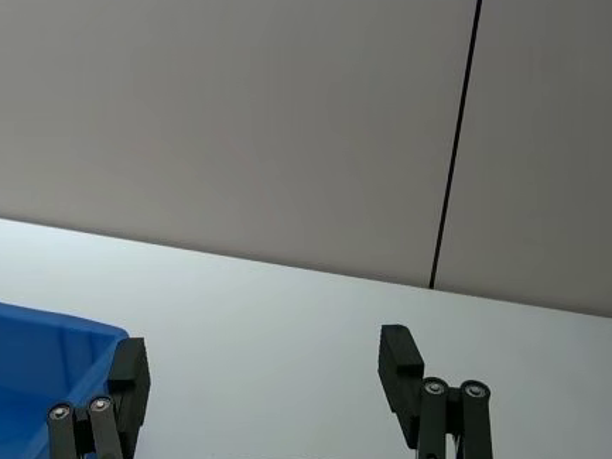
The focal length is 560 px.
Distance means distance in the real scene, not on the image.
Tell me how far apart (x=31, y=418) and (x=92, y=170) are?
317mm

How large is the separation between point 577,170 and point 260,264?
0.318m

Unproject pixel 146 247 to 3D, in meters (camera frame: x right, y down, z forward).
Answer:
(-0.183, 0.021, 0.623)

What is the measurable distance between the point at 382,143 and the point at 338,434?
0.905 feet

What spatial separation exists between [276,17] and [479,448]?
46.3 cm

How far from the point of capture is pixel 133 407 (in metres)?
0.145

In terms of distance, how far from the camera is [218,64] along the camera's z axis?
0.544m

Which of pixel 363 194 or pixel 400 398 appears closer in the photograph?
pixel 400 398

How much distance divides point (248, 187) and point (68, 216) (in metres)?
0.235

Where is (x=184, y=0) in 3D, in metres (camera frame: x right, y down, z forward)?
(-0.118, -0.224, 0.524)

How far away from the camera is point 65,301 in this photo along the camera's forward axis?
0.517m

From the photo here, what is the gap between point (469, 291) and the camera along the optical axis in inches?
23.43

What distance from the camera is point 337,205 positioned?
0.583 metres

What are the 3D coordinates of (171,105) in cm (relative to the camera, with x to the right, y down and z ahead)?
(-14.1, -13.1, 57.0)

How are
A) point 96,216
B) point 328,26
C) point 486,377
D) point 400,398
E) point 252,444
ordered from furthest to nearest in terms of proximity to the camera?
1. point 96,216
2. point 328,26
3. point 486,377
4. point 252,444
5. point 400,398

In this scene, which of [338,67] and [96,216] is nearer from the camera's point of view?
[338,67]

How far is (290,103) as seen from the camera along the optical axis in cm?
54.7

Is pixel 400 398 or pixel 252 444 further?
pixel 252 444

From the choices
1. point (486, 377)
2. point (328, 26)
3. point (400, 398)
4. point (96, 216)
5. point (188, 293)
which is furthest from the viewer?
point (96, 216)

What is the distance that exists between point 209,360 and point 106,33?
0.349 m

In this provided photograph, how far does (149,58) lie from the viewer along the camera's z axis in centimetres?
55.4

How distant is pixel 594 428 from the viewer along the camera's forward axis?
0.433 meters

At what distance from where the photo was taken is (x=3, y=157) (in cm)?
63.4
